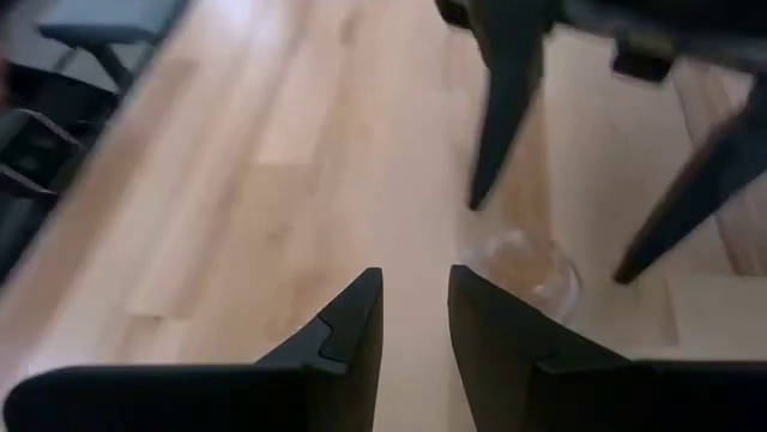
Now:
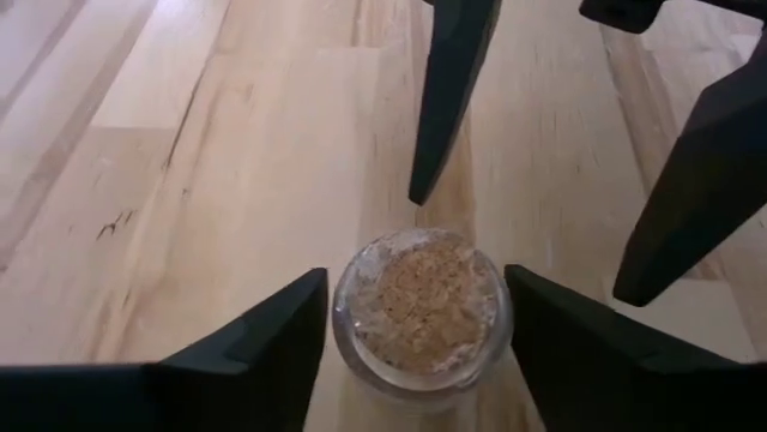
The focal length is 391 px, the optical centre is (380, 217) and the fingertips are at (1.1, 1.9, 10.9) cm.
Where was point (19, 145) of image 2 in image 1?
[209, 180]
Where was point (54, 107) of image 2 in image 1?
[227, 151]
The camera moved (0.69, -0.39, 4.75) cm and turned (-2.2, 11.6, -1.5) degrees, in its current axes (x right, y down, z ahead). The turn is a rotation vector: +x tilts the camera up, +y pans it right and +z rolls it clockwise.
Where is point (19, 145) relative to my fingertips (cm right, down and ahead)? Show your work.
Match in image 1: (209, 180)
Lens distortion: small
With the camera's turn undone = (209, 180) rotated by (2.2, -11.6, 1.5) degrees = (104, 153)
Shift in x = 104 - 19 = 85 px
Pixels from centre = 104 - 380 = -276 px
Depth = (focal length × move right - pixels from centre × move ahead) / shift = (391 × 0.69 - (-276) × 4.75) / 85 = (269.79 - (-1311)) / 85 = 1580.79 / 85 = 18.6 cm
Right of the camera ≈ -17.4 cm
Down from the camera ≈ -3.5 cm
From the fingertips = (right, down, depth) - fingertips = (-17.4, -3.5, 18.6) - (1.1, 1.9, 10.9) = (-18.5, -5.4, 7.7) cm
Between the fingers? no
